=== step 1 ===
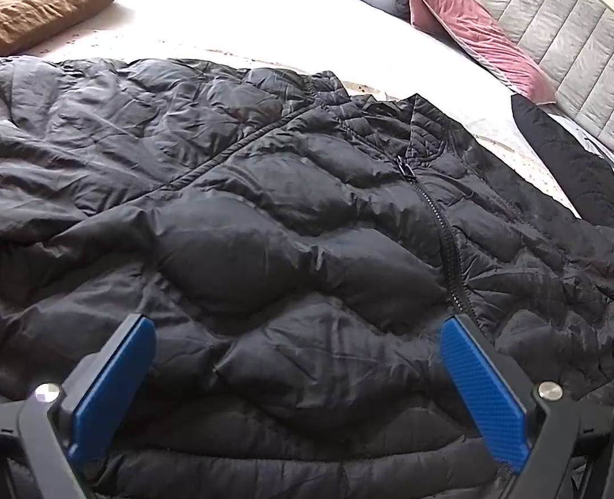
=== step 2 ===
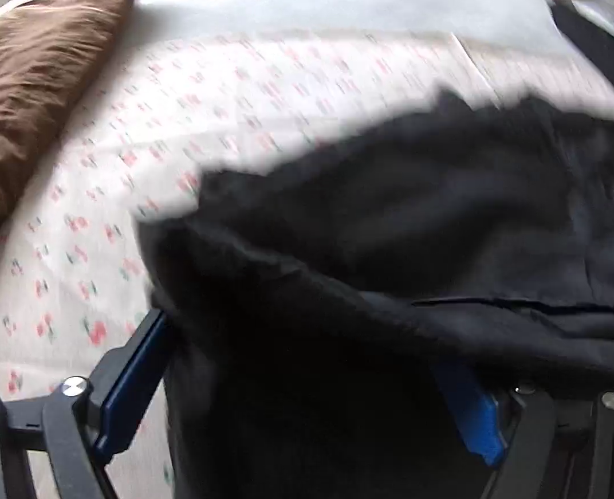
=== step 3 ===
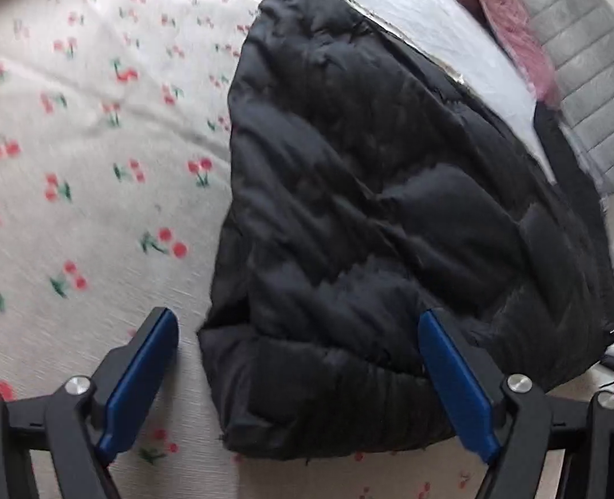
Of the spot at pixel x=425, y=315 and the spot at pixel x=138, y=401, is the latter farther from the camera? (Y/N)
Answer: N.
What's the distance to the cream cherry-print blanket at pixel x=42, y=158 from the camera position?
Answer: 10.1 centimeters.
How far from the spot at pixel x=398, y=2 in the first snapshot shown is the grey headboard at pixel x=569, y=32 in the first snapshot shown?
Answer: 71.7 centimeters.
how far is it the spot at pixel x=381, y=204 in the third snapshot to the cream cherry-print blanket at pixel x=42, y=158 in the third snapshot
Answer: 13.2 centimeters.
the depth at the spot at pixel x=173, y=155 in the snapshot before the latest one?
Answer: 25.1 centimeters.
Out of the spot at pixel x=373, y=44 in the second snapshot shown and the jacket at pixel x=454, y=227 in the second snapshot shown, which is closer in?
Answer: The jacket at pixel x=454, y=227 in the second snapshot shown.
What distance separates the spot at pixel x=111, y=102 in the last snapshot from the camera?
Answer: 12.7 centimeters.
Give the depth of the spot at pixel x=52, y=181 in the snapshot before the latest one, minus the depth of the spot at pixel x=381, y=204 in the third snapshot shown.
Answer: 9.5 centimeters.
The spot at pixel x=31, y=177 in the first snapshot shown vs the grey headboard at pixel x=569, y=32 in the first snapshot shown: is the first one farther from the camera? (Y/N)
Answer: N.
